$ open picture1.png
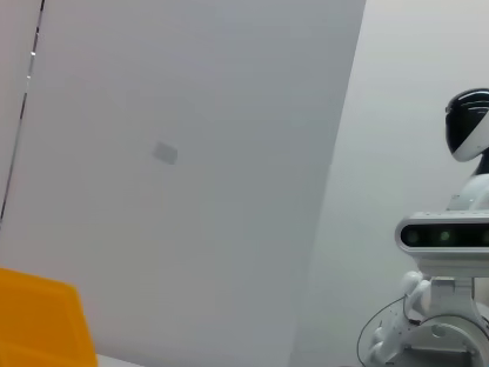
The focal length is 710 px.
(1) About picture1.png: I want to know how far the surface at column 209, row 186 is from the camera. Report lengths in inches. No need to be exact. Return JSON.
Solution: {"answer_in": 35}
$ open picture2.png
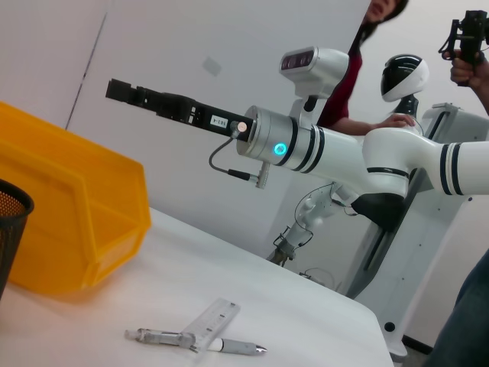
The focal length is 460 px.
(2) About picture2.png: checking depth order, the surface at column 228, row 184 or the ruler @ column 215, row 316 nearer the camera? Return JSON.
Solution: {"answer": "ruler @ column 215, row 316"}
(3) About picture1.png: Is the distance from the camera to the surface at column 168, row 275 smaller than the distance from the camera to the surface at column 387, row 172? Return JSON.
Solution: {"answer": true}
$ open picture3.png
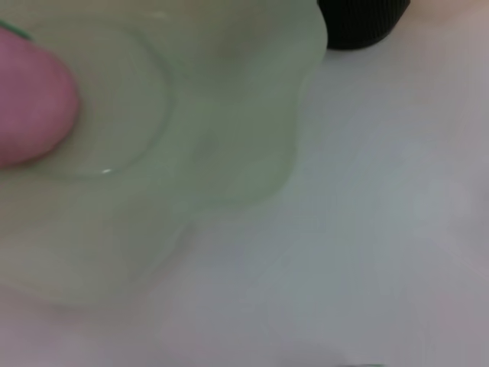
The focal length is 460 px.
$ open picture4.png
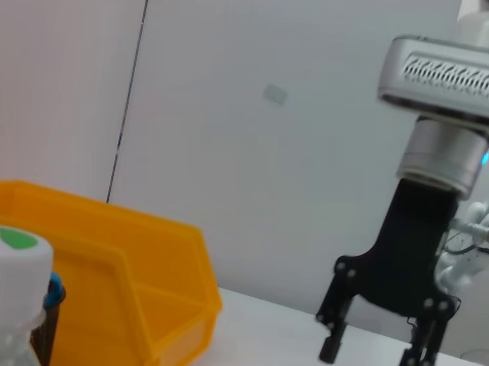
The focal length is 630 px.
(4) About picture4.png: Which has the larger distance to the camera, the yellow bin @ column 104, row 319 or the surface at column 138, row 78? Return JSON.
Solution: {"answer": "surface at column 138, row 78"}
